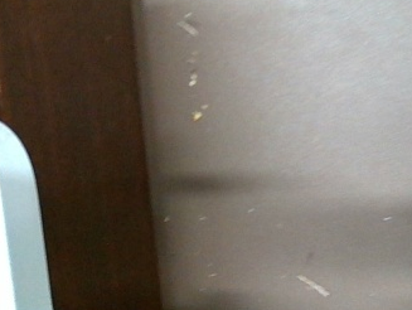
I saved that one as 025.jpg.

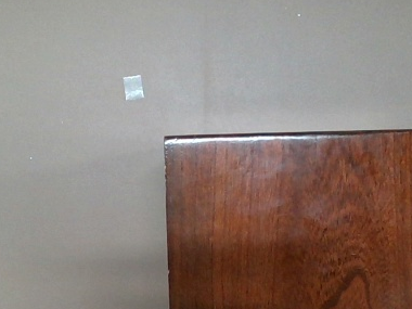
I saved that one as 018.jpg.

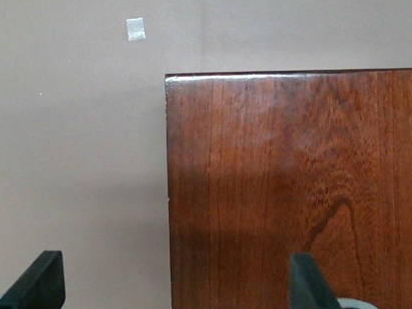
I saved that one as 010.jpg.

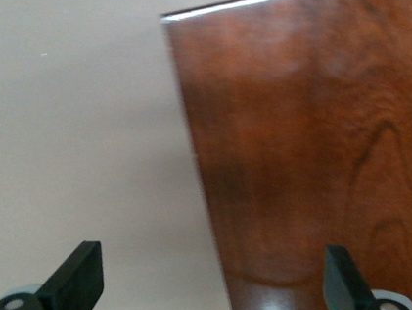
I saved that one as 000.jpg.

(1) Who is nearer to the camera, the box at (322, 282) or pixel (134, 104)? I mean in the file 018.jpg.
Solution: The box at (322, 282).
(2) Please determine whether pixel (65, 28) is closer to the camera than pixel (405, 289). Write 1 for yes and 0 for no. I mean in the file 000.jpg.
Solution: 0
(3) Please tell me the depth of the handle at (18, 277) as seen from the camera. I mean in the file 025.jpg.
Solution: Around 11.6 cm.
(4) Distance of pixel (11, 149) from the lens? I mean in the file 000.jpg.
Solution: Around 54.8 cm.
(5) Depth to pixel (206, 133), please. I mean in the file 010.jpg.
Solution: Around 34.4 cm.
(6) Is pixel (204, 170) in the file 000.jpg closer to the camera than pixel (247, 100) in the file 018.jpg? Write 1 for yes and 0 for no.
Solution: 1
